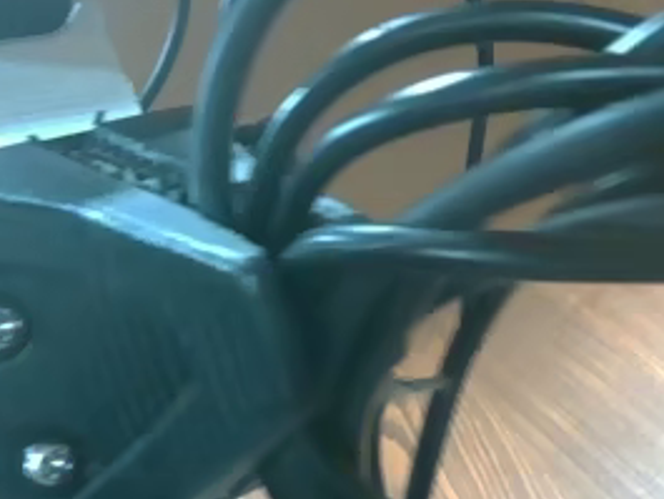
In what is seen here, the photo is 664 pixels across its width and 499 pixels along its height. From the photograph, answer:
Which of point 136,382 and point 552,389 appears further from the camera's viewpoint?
point 552,389

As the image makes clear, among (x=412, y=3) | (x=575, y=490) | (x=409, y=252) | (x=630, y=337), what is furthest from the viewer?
(x=412, y=3)

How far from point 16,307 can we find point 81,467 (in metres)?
0.024

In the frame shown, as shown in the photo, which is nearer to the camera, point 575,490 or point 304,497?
point 304,497

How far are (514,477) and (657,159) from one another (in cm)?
64.1

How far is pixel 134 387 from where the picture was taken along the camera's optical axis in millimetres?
99

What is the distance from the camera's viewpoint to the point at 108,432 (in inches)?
4.24

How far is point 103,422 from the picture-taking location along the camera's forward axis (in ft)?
0.353

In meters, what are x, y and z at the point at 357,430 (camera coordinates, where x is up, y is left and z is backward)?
(-0.018, -0.003, -0.083)

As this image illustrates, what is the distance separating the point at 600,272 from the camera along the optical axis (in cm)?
7.2

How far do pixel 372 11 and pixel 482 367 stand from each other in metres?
0.412

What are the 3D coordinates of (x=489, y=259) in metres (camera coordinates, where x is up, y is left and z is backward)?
(-0.001, -0.014, -0.072)

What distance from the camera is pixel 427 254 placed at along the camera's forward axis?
7.2 centimetres

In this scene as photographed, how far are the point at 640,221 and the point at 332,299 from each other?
2.9 cm

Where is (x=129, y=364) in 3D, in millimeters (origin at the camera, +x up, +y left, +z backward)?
(-14, 24, -98)

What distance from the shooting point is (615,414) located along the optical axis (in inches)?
25.41

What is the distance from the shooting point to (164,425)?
0.312 ft

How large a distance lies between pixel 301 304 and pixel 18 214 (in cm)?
4.5

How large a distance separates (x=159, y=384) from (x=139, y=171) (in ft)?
0.098

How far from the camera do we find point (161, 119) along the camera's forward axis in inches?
5.39

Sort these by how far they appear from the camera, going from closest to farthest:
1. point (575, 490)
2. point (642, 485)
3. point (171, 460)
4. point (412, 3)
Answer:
point (171, 460), point (642, 485), point (575, 490), point (412, 3)

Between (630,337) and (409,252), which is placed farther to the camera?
(630,337)

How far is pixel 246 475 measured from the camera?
9.1cm
